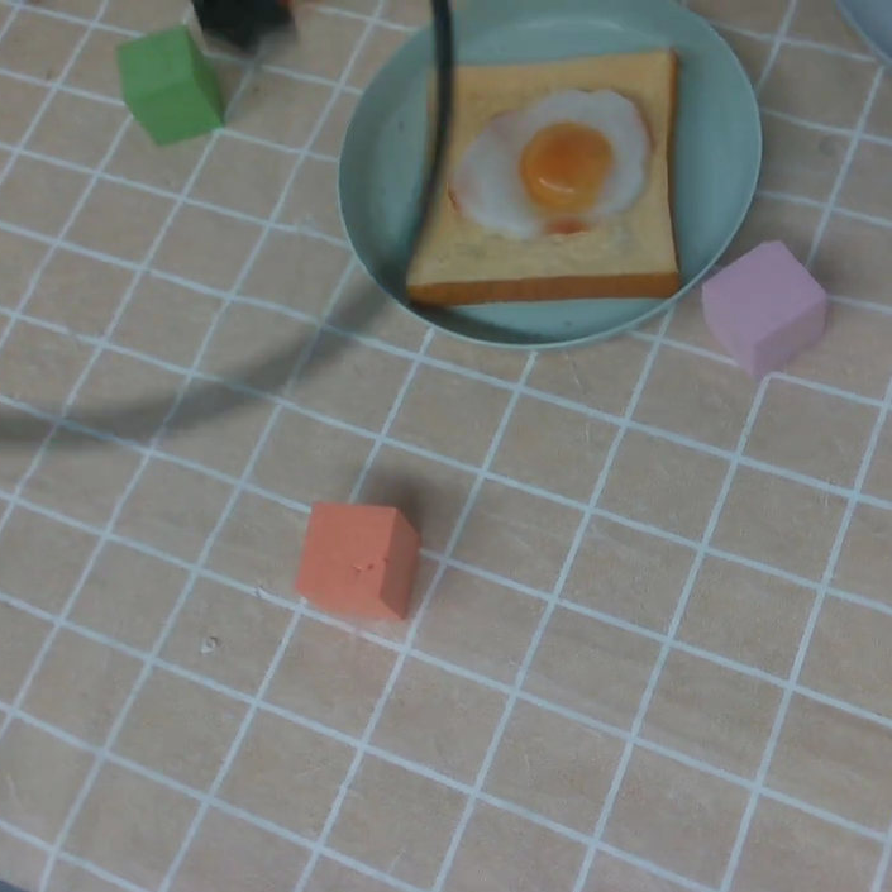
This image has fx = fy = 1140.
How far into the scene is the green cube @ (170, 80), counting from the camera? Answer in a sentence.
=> The green cube @ (170, 80) is at a depth of 52.5 centimetres.
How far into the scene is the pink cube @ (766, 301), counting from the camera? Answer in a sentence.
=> The pink cube @ (766, 301) is at a depth of 44.3 centimetres.
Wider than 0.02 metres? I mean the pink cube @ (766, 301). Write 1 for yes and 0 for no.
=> 1
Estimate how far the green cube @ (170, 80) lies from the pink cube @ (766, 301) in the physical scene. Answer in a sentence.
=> The actual distance between the pink cube @ (766, 301) and the green cube @ (170, 80) is close to 29.2 centimetres.
